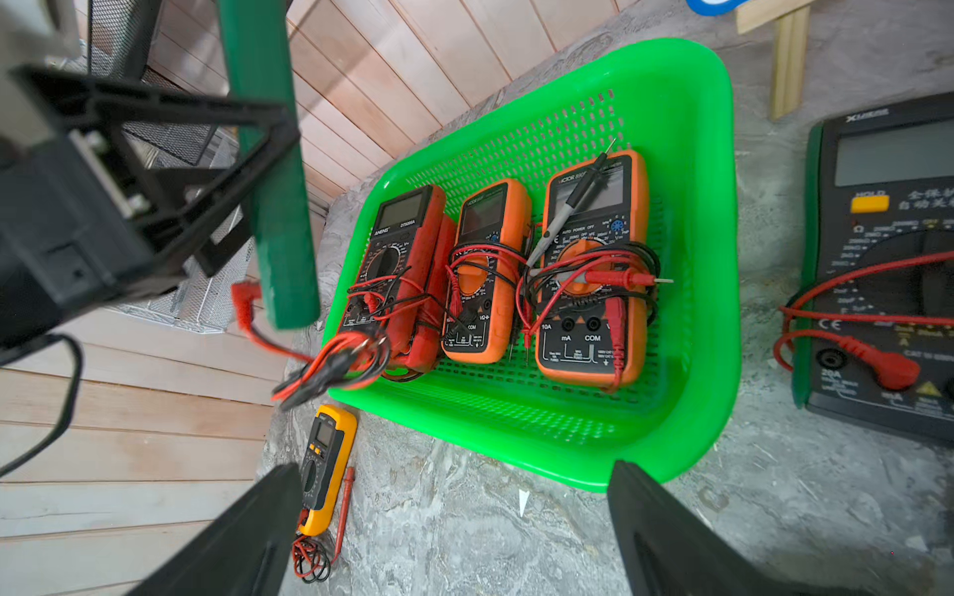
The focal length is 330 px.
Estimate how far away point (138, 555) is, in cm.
55.5
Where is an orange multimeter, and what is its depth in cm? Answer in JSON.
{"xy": [495, 212], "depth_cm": 34.0}
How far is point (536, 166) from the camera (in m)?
0.328
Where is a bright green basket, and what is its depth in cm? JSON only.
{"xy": [654, 94], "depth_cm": 23.5}
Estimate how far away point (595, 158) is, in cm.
29.9
